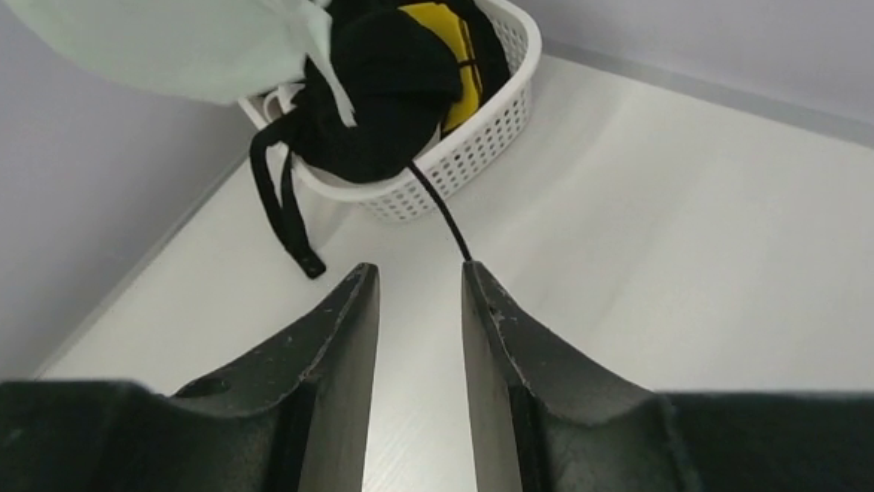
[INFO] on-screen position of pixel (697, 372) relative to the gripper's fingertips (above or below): below
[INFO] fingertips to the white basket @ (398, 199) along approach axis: 23 cm
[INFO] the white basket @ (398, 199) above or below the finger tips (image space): above
